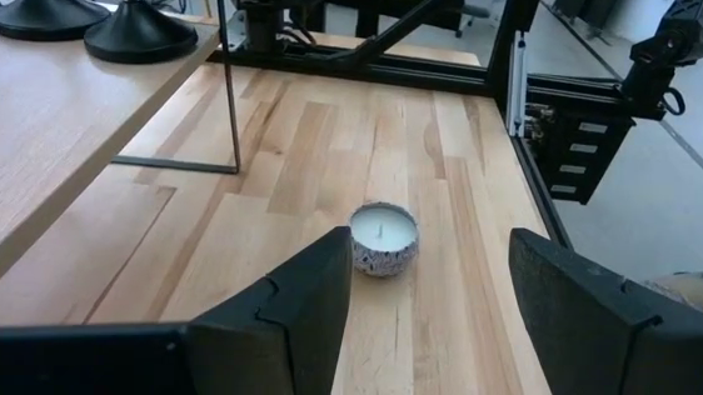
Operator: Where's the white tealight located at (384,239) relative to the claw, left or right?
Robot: left
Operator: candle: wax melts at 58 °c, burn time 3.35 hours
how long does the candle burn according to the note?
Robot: 3.35 hours
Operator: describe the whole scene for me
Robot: a camera looks out between two dark gripper fingers at a wooden tabletop with a small round candle in a patterned container. a raised wooden surface with black round bases is on the left, and black frame parts run along the back and right. a pale grey floor shows beyond the table.
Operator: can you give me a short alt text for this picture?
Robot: a small white candle in a patterned tin on a wooden table, seen between two dark gripper fingers.
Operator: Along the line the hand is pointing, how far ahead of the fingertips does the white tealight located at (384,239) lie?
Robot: 19.0 cm forward.
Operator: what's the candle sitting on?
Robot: a light wooden tabletop
